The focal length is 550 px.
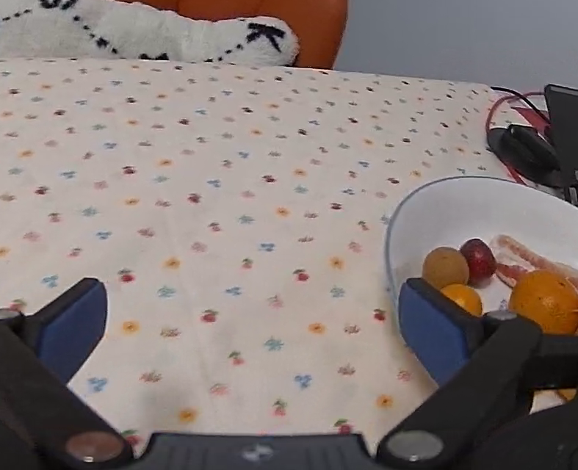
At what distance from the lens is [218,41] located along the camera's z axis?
653mm

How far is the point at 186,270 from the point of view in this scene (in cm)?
27.7

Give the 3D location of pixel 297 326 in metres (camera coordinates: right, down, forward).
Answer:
(0.005, 0.045, 0.266)

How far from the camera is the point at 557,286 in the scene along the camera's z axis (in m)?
0.268

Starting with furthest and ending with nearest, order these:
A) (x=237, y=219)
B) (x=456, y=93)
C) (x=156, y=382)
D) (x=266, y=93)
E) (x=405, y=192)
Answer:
(x=456, y=93)
(x=266, y=93)
(x=405, y=192)
(x=237, y=219)
(x=156, y=382)

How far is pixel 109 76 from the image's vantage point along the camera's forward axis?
1.331ft

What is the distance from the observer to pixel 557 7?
38.91 inches

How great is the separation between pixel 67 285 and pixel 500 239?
257mm

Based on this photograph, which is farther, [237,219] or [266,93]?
[266,93]

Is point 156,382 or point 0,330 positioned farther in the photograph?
point 156,382

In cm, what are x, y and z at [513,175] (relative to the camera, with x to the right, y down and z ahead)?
(19.4, -4.6, 44.2)

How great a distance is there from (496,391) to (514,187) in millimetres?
292

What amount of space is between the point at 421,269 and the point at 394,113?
224 millimetres

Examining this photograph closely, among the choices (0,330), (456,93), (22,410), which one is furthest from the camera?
(456,93)

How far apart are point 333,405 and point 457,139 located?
307mm

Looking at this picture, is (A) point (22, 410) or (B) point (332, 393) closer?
(A) point (22, 410)

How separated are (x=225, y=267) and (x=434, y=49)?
1279 millimetres

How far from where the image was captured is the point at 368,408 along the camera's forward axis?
0.239m

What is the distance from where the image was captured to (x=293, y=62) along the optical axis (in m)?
0.670

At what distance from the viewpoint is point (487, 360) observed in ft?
0.287

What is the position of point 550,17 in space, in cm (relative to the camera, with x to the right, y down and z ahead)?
(57.2, -44.4, 101.2)

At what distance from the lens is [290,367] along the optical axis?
0.247 meters
